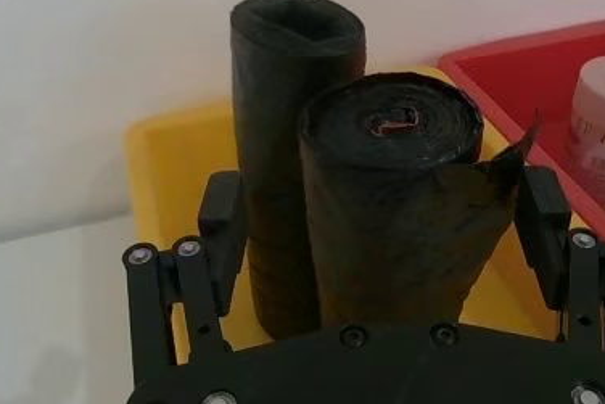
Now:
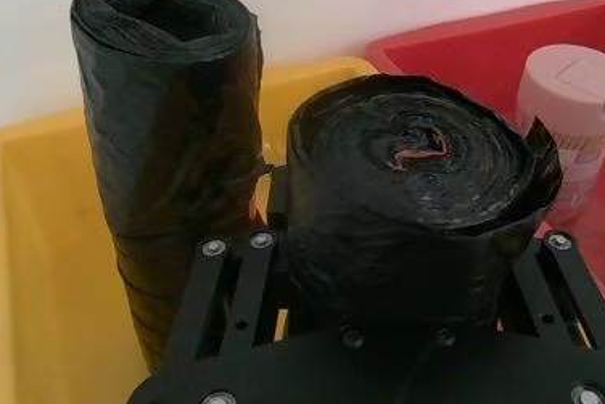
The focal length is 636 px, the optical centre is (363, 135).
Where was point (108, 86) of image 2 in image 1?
[260, 73]
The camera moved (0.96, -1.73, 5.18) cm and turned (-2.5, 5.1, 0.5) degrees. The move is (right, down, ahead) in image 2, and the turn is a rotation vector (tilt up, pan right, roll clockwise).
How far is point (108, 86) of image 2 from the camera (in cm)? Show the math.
Same point in image 1: (260, 73)
Lens distortion: small
Without the rotation = (260, 73) rotated by (2.5, -5.1, -0.5) degrees = (200, 45)
Shift in x = 200 − 108 = 92 px
Pixels from centre = 200 − 363 = -163 px
Depth = (focal length × move right − pixels from centre × move ahead) ÷ shift = (636 × 0.96 − (-163) × 5.18) ÷ 92 = (610.56 − (-844.34)) ÷ 92 = 1454.9 ÷ 92 = 15.8 cm
